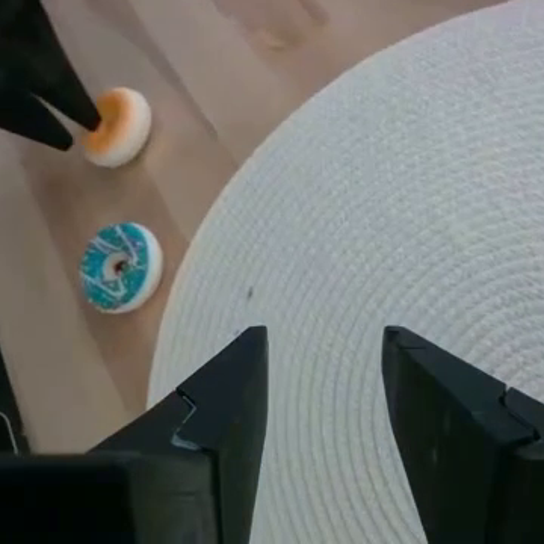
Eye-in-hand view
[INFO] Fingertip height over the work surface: 0.105 m
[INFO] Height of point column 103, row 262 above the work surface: 0.016 m
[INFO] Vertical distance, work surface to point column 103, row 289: 0.017 m
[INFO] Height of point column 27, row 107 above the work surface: 0.038 m
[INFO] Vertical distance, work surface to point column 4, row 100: 0.049 m
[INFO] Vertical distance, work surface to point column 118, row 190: 0.000 m
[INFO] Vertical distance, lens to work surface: 0.211 m
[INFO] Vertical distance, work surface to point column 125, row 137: 0.016 m
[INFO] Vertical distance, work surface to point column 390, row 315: 0.000 m
